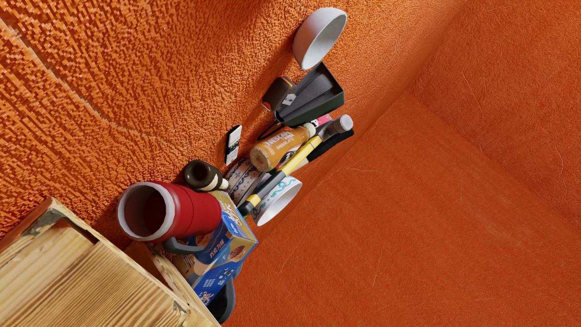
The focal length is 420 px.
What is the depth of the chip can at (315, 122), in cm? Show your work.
Edge pixels: (319, 117), (279, 168)
Actual size parallel to the image plane ≈ 16.7 cm
Size in the image = √((319 - 279)² + (168 - 117)²) = 65 px
Distance from the camera = focal length · actual size / size in the image = 420 · 16.7 / 65 = 107.9 cm
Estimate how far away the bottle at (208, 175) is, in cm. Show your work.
Edge pixels: (184, 167), (227, 188)
Actual size parallel to the image plane ≈ 8.6 cm
Size in the image = √((227 - 184)² + (188 - 167)²) = 48 px
Distance from the camera = focal length · actual size / size in the image = 420 · 8.6 / 48 = 75.2 cm
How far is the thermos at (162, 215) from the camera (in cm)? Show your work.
Edge pixels: (116, 211), (221, 211)
Actual size parallel to the image plane ≈ 15.7 cm
Size in the image = 221 - 116 = 105 px
Distance from the camera = focal length · actual size / size in the image = 420 · 15.7 / 105 = 62.8 cm
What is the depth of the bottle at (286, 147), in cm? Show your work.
Edge pixels: (251, 163), (315, 129)
Actual size parallel to the image plane ≈ 15.2 cm
Size in the image = √((315 - 251)² + (163 - 129)²) = 72 px
Distance from the camera = focal length · actual size / size in the image = 420 · 15.2 / 72 = 88.7 cm
